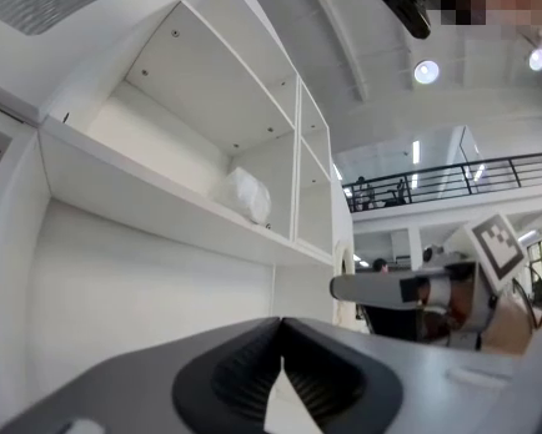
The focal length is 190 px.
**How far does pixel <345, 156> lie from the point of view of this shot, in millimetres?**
Roughly 5615 millimetres.

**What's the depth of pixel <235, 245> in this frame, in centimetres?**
About 40.4 centimetres from the camera.

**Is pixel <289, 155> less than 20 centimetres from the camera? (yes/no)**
no

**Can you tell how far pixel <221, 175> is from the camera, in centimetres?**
Somewhere near 57.2 centimetres.

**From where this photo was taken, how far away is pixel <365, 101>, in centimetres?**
Pixel <365, 101> sits about 430.9 centimetres away.

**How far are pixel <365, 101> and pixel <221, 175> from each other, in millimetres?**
That's roughly 5485 millimetres.

